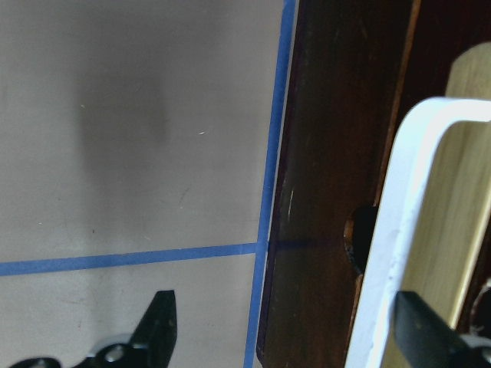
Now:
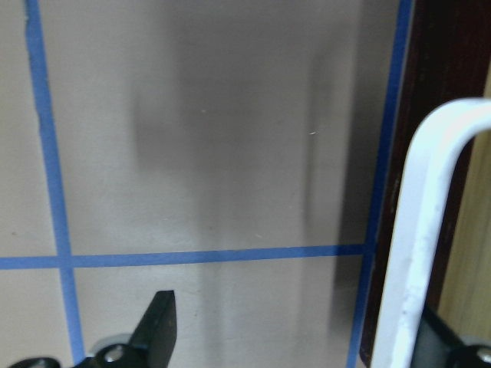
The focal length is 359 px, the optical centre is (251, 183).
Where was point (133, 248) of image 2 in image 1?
[1, 256]
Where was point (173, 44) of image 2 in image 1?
[44, 31]
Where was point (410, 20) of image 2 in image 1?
[292, 28]
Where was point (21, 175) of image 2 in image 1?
out of view
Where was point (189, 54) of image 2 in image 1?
[63, 43]
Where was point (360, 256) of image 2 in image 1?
[253, 255]
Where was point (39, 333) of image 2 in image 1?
out of view
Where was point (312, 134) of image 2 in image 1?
[202, 134]
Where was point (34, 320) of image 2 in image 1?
out of view
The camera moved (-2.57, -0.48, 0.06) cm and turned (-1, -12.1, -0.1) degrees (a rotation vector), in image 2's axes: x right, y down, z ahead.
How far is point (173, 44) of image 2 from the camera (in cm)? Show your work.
Same point in image 1: (44, 31)
Lens distortion: small
Corrected for the turn = (44, 31) rotated by (1, 12.1, 0.1) degrees = (134, 37)
Disparity in x = 134 − 173 = -39 px
Pixels from centre = 134 − 251 = -117 px
Depth = (focal length × move right − pixels from centre × move ahead) ÷ disparity = (359 × (-2.57) − (-117) × 0.06) ÷ (-39) = (-922.63 − (-7.02)) ÷ (-39) = -915.61 ÷ (-39) = 23.5 cm
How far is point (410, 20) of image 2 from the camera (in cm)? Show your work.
Same point in image 1: (292, 28)
Lens distortion: small
Corrected for the turn = (292, 28) rotated by (1, 12.1, 0.1) degrees = (373, 13)
Disparity in x = 373 − 410 = -37 px
Pixels from centre = 373 − 251 = 122 px
Depth = (focal length × move right − pixels from centre × move ahead) ÷ disparity = (359 × (-2.57) − 122 × 0.06) ÷ (-37) = (-922.63 − 7.32) ÷ (-37) = -929.95 ÷ (-37) = 25.1 cm
